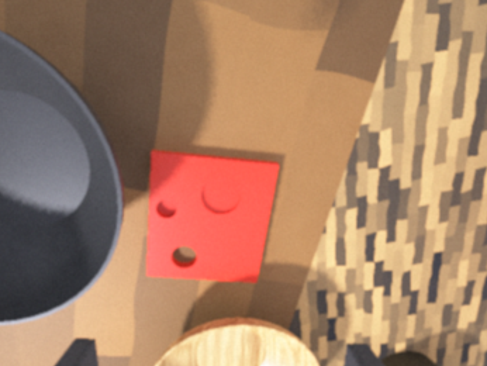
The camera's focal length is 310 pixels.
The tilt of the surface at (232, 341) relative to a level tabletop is 0°.
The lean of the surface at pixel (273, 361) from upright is 59°.
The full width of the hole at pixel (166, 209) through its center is 1.6cm.
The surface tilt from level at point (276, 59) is 0°.
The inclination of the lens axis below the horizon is 70°.
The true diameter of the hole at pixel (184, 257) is 2.2cm.
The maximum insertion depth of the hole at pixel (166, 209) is 0.7cm.
